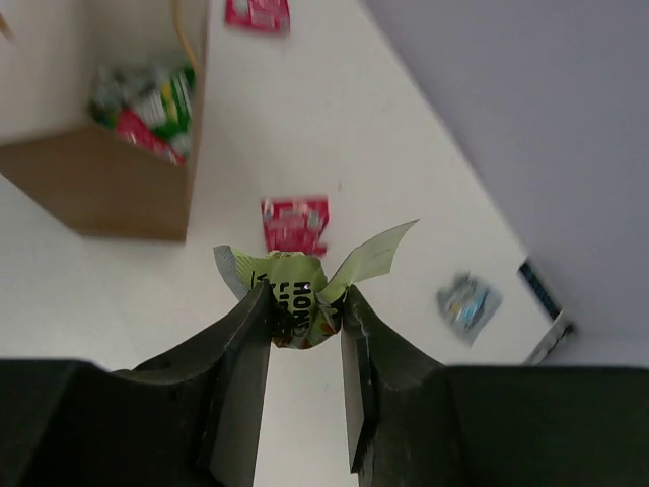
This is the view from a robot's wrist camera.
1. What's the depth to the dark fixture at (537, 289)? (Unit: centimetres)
Maybe 66 centimetres.
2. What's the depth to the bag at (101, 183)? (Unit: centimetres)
Maybe 26 centimetres.
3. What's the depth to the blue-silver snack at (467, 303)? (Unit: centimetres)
Maybe 58 centimetres.
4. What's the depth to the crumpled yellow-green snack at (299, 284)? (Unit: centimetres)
Maybe 14 centimetres.
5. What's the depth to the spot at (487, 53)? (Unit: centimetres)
Maybe 53 centimetres.
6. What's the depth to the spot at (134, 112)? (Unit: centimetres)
Maybe 41 centimetres.
